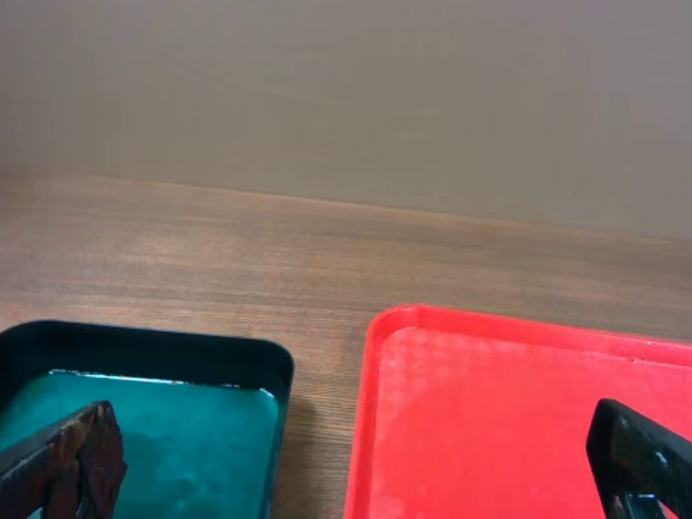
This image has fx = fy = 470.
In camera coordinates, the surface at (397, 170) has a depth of 60cm.
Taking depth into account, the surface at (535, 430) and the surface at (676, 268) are 37cm apart.
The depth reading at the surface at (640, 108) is 54cm.
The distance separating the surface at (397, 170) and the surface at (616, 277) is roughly 28cm.
